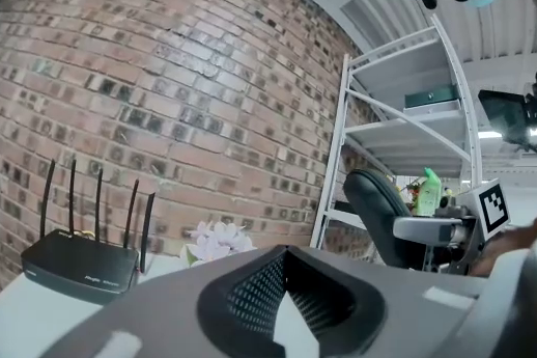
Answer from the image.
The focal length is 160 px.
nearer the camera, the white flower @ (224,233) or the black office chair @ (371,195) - The black office chair.
